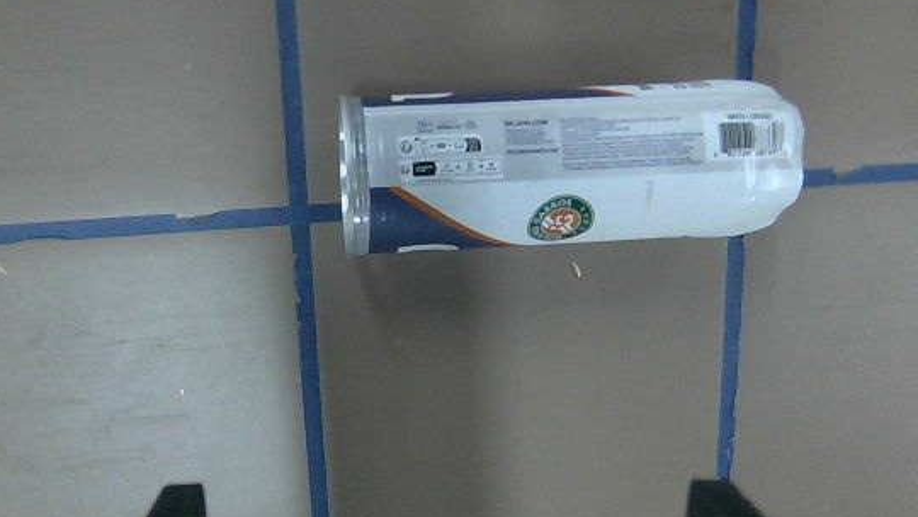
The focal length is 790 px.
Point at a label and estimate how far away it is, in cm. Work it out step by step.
Position in the image: (578, 155)
Opposite edges: (630, 117), (632, 166)
Size in the image = √((632 - 630)² + (166 - 117)²) = 49 px
Real size ≈ 2.1 cm
Depth = focal length · real size / size in the image = 790 · 2.1 / 49 = 33.9 cm
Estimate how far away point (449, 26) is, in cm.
34.4
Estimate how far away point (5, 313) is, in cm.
38.6
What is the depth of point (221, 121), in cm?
36.7
